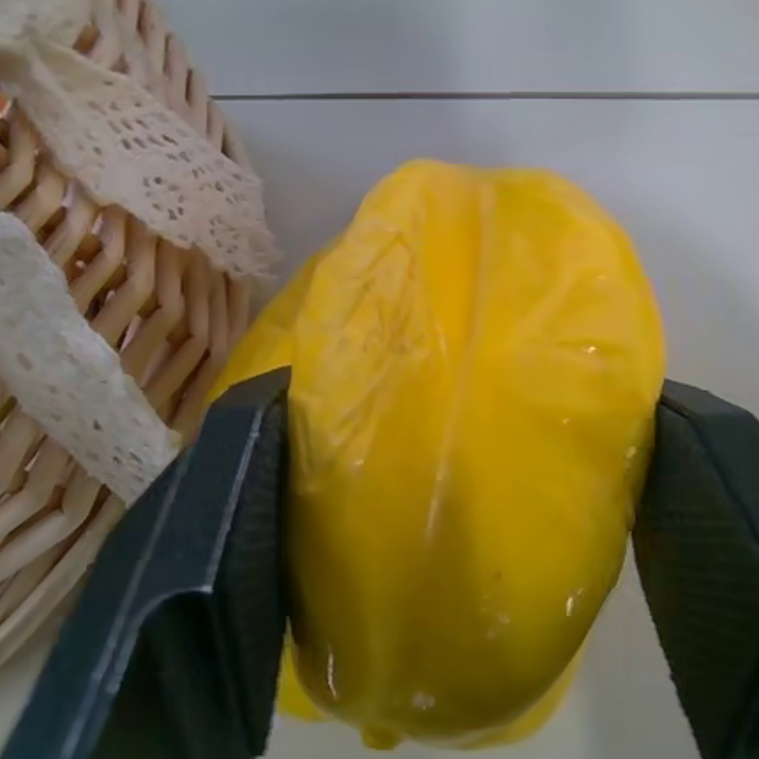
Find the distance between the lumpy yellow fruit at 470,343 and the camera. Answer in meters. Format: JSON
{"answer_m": 0.078}
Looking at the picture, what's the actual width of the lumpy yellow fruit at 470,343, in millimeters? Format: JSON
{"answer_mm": 40}
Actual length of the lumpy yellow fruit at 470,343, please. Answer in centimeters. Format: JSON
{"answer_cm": 7.4}
